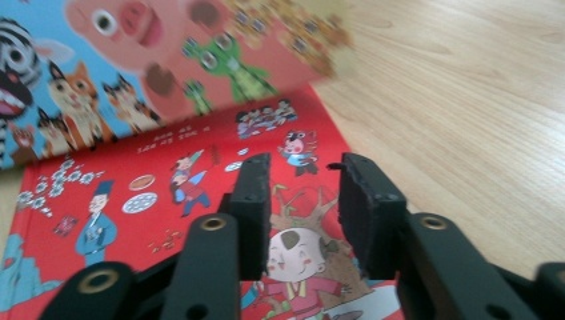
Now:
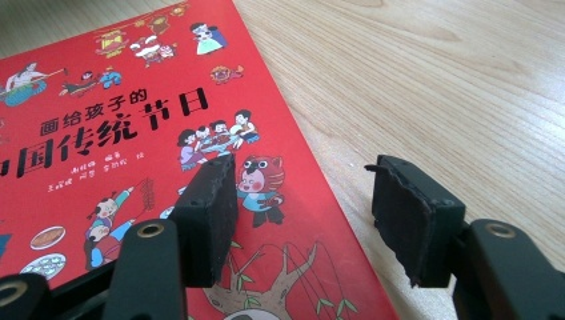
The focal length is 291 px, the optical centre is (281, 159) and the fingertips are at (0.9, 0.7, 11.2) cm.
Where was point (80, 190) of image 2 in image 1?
[162, 151]
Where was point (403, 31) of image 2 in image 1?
[407, 46]
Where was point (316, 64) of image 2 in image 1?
[338, 69]
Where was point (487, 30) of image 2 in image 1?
[473, 46]
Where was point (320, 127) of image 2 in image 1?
[342, 114]
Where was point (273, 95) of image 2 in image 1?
[308, 89]
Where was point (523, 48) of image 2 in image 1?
[501, 60]
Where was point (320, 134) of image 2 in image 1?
[343, 118]
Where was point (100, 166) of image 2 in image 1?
[176, 135]
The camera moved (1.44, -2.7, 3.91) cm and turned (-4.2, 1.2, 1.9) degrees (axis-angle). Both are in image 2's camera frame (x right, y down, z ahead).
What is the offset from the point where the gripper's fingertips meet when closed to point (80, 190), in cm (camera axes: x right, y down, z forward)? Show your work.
Match in image 1: (162, 151)
Lens distortion: small
Corrected for the turn = (162, 151) rotated by (4.2, -1.2, -1.9) degrees = (154, 134)
Disparity in x = 154 - 80 = 74 px
Pixels from centre = 154 - 281 = -127 px
Depth = (focal length * move right - pixels from centre * move ahead) / disparity = (291 * 1.44 - (-127) * 3.91) / 74 = (419.04 - (-496.57)) / 74 = 915.61 / 74 = 12.4 cm
Right of the camera = (x - centre x) * depth / focal length = (80 - 281) * 12.4 / 291 = -8.6 cm
Down from the camera = (y - centre y) * depth / focal length = (190 - 159) * 12.4 / 291 = 1.3 cm
From the fingertips = (right, down, depth) - fingertips = (-8.6, 1.3, 12.4) - (0.9, 0.7, 11.2) = (-9.5, 0.6, 1.2) cm
Would closing now pinch that exact spot? no
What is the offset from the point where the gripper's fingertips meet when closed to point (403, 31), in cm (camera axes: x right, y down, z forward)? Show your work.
Match in image 1: (407, 46)
Lens distortion: small, but the shift is too small to rely on once the turn is undone
Depth by eye ~ 16.6 cm
Right of the camera = (x - centre x) * depth / focal length = (403 - 281) * 16.6 / 291 = 7.0 cm
Down from the camera = (y - centre y) * depth / focal length = (31 - 159) * 16.6 / 291 = -7.3 cm
From the fingertips = (right, down, depth) - fingertips = (7.0, -7.3, 16.6) - (0.9, 0.7, 11.2) = (6.1, -8.0, 5.4) cm
Would closing now pinch that exact spot? no
